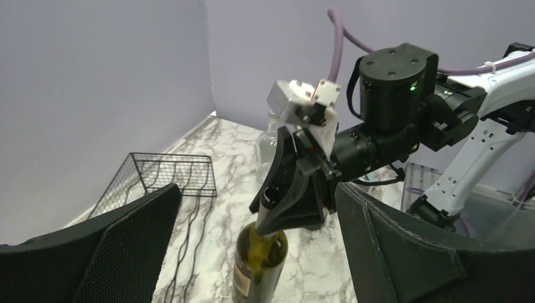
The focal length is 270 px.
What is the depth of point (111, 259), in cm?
8.5
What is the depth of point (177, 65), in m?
0.85
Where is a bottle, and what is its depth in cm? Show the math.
Position in the image: (260, 249)
Edges: (236, 243), (287, 248)
Size in the image = √((287 − 236)² + (248 − 243)²) = 51 px
Physical size ≈ 7.1 cm
Distance from the camera = focal length × physical size ÷ size in the image = 270 × 7.1 ÷ 51 = 37.6 cm
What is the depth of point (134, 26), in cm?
67.4
